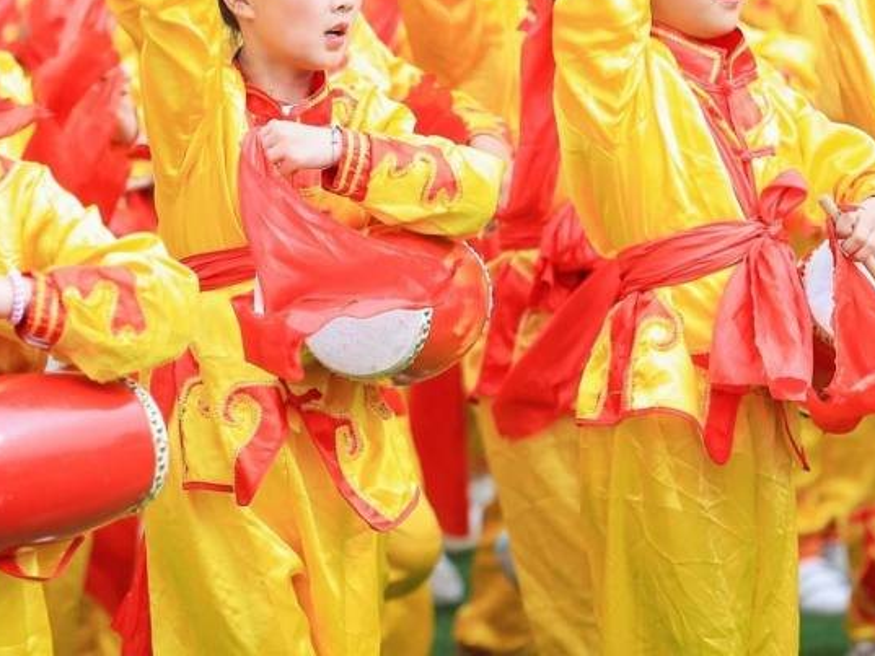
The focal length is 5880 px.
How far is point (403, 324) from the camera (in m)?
8.574
